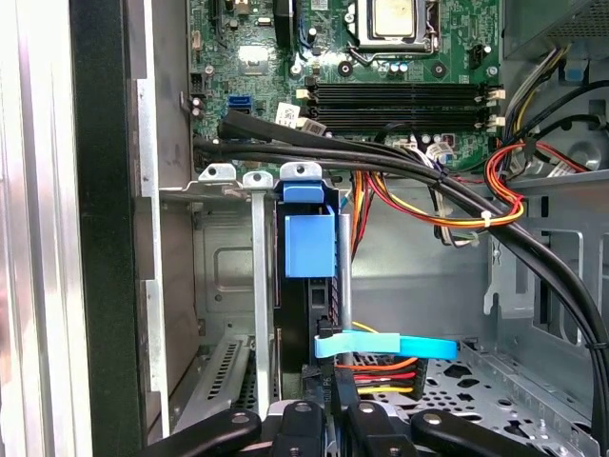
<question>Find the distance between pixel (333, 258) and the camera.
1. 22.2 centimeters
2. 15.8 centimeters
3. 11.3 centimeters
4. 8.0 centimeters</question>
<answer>2</answer>
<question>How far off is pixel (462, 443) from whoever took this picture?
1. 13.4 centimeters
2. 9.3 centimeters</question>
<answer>2</answer>
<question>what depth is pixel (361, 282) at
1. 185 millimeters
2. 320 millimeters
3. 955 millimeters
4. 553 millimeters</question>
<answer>2</answer>
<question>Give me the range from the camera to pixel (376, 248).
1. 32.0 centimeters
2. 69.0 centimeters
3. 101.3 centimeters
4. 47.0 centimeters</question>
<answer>1</answer>
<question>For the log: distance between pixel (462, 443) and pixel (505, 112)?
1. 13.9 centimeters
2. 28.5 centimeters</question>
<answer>2</answer>
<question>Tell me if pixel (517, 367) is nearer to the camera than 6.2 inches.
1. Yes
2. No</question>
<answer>2</answer>
